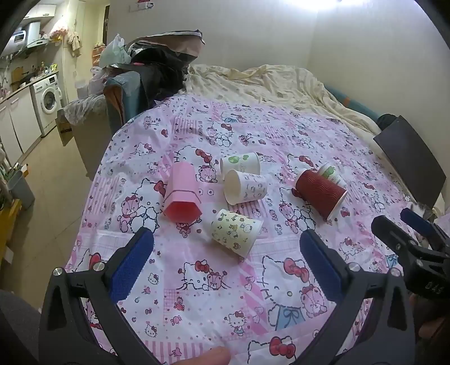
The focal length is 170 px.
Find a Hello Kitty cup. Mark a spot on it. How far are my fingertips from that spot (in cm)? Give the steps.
Where the fingertips would meet: at (225, 225), depth ~ 13.1 cm
Hello Kitty cup: at (235, 231), depth ~ 24.9 cm
Forward = object depth - fingertip depth = 24.9 - 13.1 = 11.8 cm
Right of the fingertips ~ 1.4 cm
Down from the fingertips ~ 4.1 cm
Distance = sqrt(forward**2 + right**2 + down**2) = sqrt(11.8**2 + 1.4**2 + 4.1**2) = 12.6 cm
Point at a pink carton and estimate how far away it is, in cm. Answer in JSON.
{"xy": [182, 203], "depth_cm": 27.7}
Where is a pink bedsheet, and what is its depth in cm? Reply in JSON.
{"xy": [260, 306], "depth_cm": 20.0}
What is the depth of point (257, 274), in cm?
25.0
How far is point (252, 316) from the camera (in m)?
0.186
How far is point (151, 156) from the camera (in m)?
0.402
